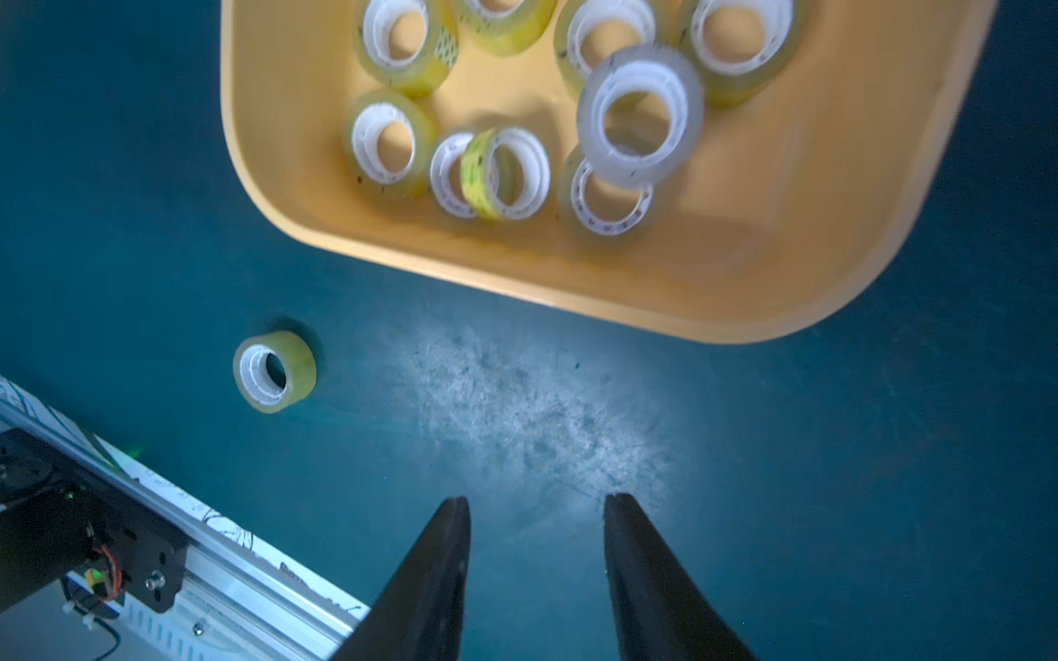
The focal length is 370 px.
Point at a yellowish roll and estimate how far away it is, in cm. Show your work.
Location: (383, 108)
Opposite edges: (345, 137), (432, 152)
Size in the image = √((432 - 345)² + (152 - 137)²) = 88 px
Actual size ≈ 4.7 cm
Depth = focal length × actual size / size in the image = 370 × 4.7 / 88 = 19.8 cm
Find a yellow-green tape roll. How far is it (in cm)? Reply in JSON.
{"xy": [733, 81], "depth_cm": 14.6}
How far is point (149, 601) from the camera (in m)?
0.290
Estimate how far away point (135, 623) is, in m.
0.309
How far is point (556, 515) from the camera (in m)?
0.214
